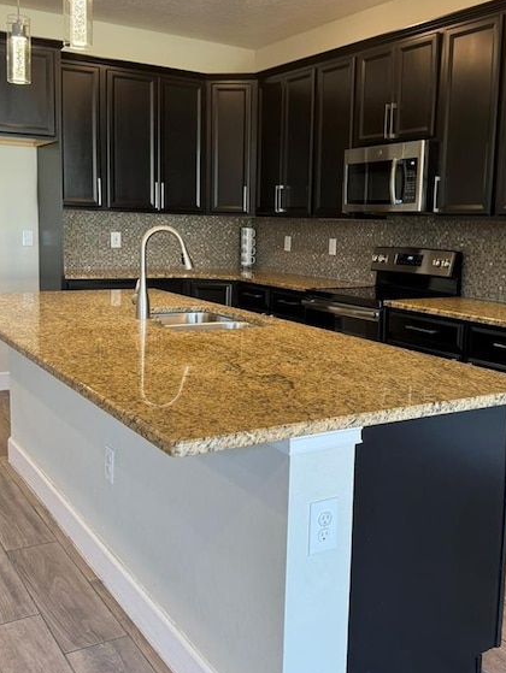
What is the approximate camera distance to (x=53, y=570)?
2683 mm

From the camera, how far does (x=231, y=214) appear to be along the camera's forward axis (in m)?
5.43

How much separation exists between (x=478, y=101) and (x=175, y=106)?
252 cm

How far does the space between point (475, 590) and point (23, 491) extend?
225cm

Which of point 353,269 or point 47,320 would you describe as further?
point 353,269

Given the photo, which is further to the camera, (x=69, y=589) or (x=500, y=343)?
(x=500, y=343)

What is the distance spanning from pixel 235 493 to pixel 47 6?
4.20m

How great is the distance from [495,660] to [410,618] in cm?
54

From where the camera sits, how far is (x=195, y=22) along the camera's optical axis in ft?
16.5

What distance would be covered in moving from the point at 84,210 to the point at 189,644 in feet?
11.8

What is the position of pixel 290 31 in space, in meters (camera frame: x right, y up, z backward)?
(0.28, 2.28, -5.20)

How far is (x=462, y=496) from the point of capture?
1805mm

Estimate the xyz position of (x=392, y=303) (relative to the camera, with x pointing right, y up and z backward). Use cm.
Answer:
(73, 17, -368)

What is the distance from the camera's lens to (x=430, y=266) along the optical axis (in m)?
4.08

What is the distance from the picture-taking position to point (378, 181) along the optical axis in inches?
160

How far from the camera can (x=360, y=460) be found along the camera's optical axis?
1.60m

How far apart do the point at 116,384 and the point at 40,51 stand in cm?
369

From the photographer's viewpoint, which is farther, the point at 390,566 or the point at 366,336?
the point at 366,336

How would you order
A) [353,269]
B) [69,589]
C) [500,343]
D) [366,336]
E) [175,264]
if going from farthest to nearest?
[175,264] > [353,269] > [366,336] > [500,343] > [69,589]

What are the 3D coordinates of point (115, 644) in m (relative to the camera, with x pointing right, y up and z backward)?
(-0.41, -0.93, -2.22)

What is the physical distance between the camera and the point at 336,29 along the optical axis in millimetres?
4896

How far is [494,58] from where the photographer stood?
3.34 metres

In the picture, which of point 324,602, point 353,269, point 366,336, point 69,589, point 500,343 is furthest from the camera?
point 353,269
